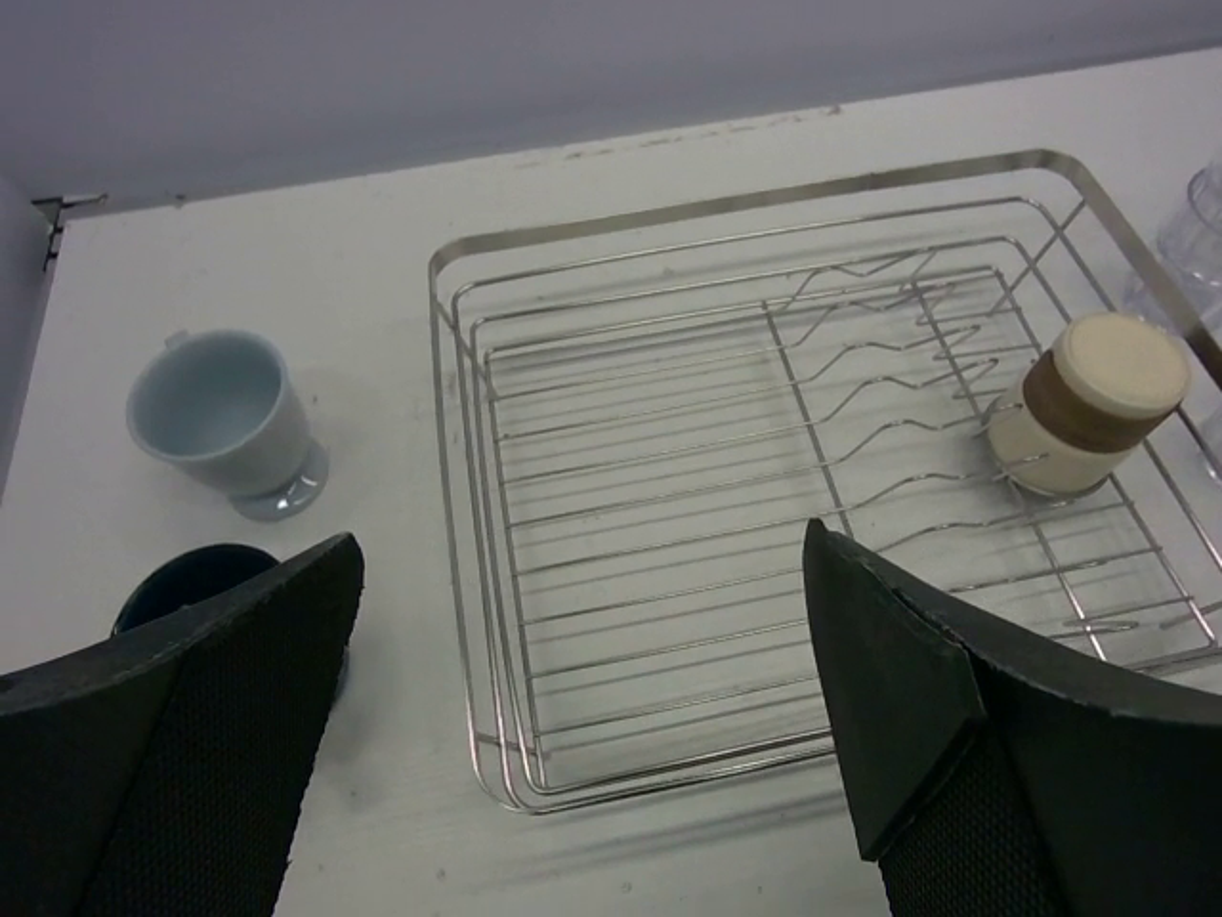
teleop here, will the cup at (214, 405) fit between the pads at 4 centimeters open?
1. No
2. Yes
1
how far between the cup at (214, 405) and the rack at (680, 383)
1. 28.8 centimeters
2. 17.9 centimeters
3. 46.2 centimeters
1
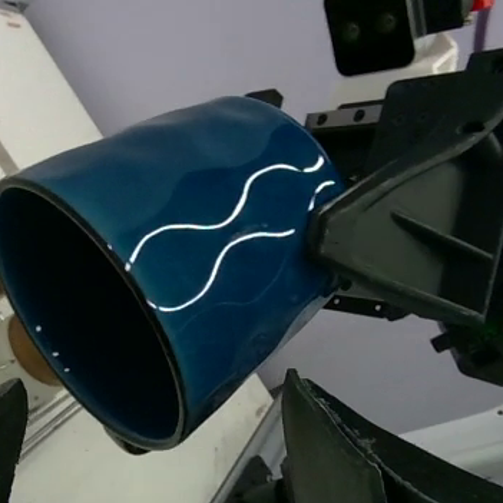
teleop here, will the dark blue cup at (148, 248) fit between the pads at 3.1 centimeters open?
1. Yes
2. No
2
